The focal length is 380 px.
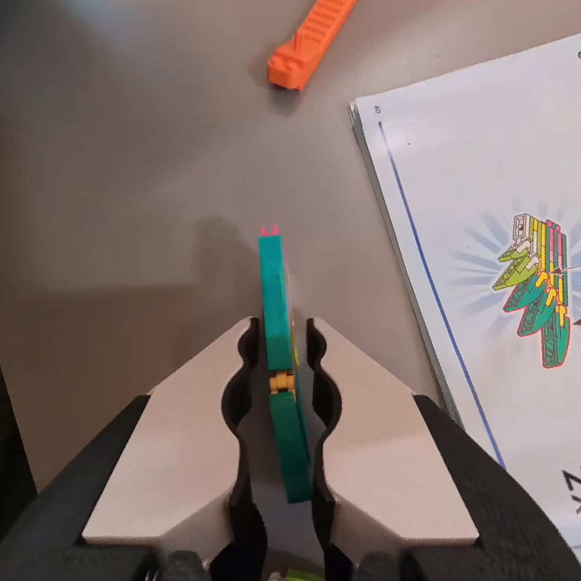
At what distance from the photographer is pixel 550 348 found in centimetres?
14.1

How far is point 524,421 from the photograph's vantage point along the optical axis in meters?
0.131

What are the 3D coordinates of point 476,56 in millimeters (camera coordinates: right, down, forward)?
(84, -101, 197)

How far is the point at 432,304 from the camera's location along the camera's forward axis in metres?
0.154

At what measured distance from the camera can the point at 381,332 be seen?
0.508 feet

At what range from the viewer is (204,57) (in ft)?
0.706

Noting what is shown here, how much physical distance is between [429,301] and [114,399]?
0.137 m

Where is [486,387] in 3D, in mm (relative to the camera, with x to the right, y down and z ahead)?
(72, 38, 138)

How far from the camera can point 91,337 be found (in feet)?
0.545

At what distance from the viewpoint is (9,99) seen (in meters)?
0.220

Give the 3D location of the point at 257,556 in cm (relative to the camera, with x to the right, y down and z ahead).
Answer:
(-1.2, 10.1, 12.6)

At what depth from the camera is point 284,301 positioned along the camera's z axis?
127mm

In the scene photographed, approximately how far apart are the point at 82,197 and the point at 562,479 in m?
0.232

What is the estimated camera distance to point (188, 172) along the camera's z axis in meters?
0.192

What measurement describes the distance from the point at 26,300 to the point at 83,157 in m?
0.076
